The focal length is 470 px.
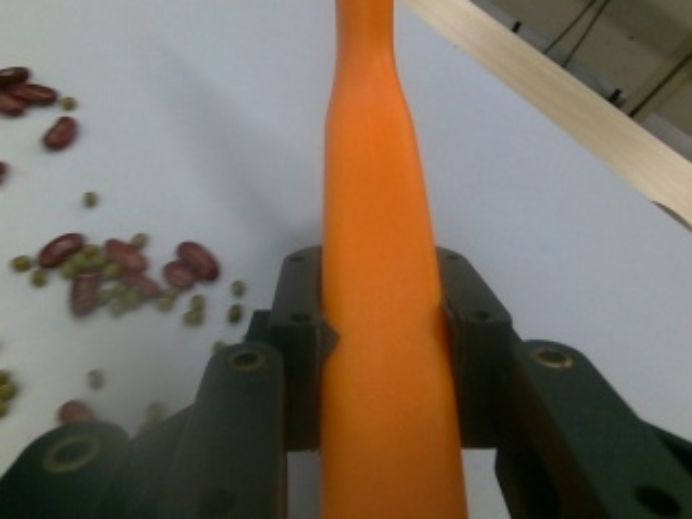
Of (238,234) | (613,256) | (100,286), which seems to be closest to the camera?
(100,286)

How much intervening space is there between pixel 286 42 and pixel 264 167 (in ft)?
0.28

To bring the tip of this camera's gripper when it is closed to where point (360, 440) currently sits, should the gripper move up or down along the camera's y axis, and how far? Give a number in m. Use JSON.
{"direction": "down", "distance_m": 0.021}

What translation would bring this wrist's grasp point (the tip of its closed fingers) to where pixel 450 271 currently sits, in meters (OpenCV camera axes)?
(0.016, -0.004, -0.018)

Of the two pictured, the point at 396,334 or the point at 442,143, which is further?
the point at 442,143

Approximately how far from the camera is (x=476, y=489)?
137 mm

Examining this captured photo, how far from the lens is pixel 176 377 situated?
0.429 ft

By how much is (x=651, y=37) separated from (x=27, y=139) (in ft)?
4.33

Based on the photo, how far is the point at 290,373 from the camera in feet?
0.25

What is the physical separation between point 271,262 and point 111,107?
92 mm

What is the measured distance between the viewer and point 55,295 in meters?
0.13

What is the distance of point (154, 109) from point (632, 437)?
188 mm

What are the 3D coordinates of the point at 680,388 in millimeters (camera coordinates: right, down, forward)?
(125, 48, 179)

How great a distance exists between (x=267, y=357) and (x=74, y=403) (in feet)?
0.26

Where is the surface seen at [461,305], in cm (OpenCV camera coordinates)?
(2.0, 0.8, 8.1)

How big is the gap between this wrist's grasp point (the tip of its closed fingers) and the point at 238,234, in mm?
67

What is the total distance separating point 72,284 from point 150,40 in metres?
0.13

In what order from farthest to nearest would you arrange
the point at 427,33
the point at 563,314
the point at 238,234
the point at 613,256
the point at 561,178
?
the point at 427,33 > the point at 561,178 > the point at 613,256 > the point at 563,314 > the point at 238,234

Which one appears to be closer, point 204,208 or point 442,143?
point 204,208

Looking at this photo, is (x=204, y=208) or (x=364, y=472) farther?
(x=204, y=208)

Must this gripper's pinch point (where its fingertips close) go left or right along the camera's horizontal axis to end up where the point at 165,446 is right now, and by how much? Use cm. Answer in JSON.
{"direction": "left", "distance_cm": 2.9}

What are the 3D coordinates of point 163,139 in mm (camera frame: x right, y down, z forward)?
(-70, -46, 177)

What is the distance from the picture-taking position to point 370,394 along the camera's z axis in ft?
0.24

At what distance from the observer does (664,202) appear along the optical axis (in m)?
0.28

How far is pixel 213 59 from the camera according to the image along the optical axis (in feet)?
0.69

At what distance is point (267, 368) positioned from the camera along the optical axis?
0.223 ft

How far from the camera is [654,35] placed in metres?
1.09
